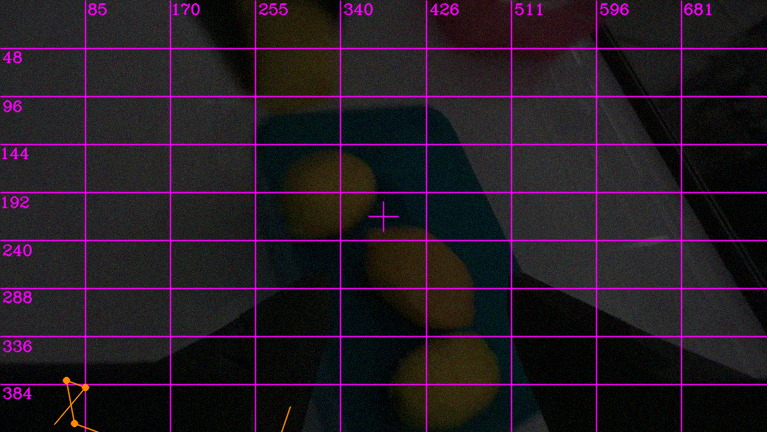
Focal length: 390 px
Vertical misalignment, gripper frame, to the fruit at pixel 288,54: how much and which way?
up: 63 millimeters
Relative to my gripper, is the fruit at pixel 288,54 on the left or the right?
left
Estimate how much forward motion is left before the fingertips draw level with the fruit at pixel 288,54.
about 84 millimeters
